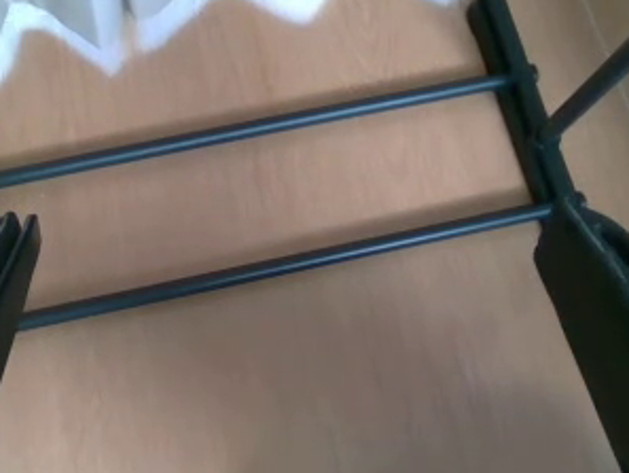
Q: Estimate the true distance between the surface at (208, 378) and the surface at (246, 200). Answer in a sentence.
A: The distance separating the surface at (208, 378) and the surface at (246, 200) is roughly 20.4 centimeters.
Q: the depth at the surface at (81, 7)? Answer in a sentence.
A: In this image, the depth of the surface at (81, 7) is roughly 71.2 centimeters.
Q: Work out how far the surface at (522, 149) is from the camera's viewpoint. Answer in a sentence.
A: Looking through the camera, the surface at (522, 149) is about 83.0 centimeters away.
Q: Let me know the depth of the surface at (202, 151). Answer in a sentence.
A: The surface at (202, 151) lies at roughly 79.4 centimeters from the camera.
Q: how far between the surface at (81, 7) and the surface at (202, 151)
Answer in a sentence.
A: The 3D distance between the surface at (81, 7) and the surface at (202, 151) comes to 20.1 centimeters.
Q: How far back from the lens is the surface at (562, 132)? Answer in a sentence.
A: The z-distance from the camera to the surface at (562, 132) is 78.1 centimeters.
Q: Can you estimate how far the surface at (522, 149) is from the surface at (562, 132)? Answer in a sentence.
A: The real-world distance between the surface at (562, 132) and the surface at (522, 149) is approximately 5.8 centimeters.
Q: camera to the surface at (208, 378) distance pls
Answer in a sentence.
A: The camera sees the surface at (208, 378) at a depth of 71.4 centimeters.
